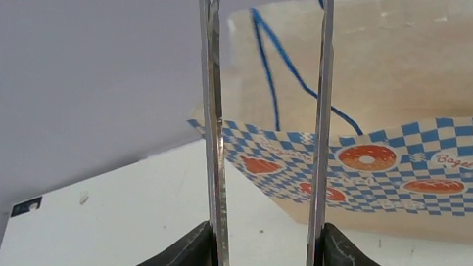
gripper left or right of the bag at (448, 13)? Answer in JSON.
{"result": "left"}

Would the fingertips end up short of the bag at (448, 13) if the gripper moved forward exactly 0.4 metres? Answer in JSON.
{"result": false}

